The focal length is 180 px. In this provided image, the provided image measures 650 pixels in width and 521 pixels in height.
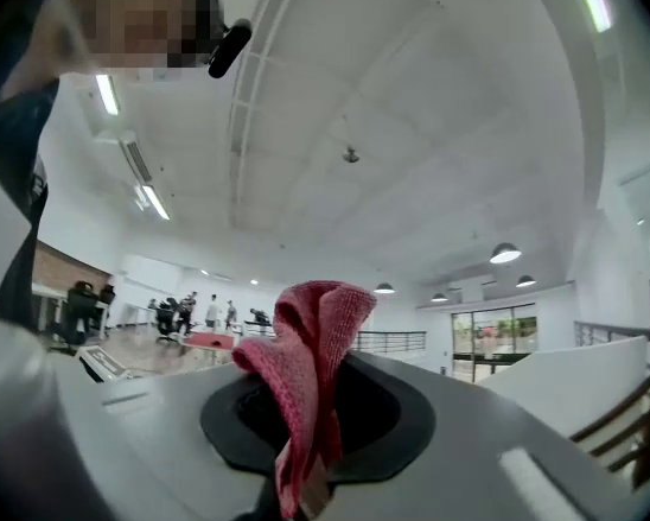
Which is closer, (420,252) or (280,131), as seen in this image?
(280,131)

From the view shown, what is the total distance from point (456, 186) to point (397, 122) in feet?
5.030

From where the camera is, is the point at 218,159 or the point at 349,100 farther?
the point at 218,159

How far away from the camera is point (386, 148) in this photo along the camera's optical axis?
212.9 centimetres

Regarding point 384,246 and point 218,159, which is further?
point 384,246

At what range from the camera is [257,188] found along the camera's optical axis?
3022mm

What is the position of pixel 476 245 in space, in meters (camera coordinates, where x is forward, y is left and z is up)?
(3.682, -3.763, 0.388)

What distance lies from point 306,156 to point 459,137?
6.857 feet

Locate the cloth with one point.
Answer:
(304, 372)

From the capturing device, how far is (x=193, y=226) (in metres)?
3.908

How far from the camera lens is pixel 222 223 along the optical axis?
3979 millimetres

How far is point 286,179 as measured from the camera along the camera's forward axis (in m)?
2.840

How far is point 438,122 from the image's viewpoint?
5.286ft

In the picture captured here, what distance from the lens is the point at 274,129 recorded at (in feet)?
6.470

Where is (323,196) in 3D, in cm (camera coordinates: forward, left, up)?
(318.8, 3.2, 118.0)

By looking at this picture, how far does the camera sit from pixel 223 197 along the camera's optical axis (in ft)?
9.922

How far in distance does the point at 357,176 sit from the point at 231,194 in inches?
91.95

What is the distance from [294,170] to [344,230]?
1935 mm
